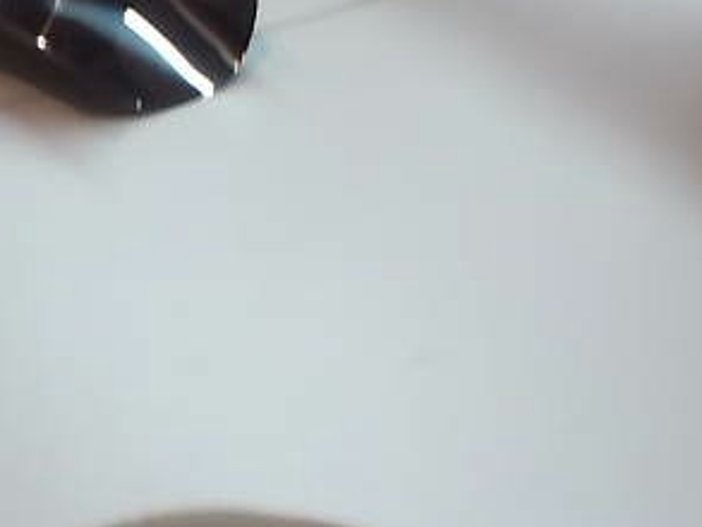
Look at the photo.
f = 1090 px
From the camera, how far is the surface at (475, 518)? 261 mm.
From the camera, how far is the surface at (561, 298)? 330 mm.
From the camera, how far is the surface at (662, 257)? 348 mm.
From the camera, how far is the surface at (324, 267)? 336 mm.
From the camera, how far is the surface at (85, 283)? 323 mm.
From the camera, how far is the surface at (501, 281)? 335 mm.
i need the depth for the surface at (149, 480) 266 mm.
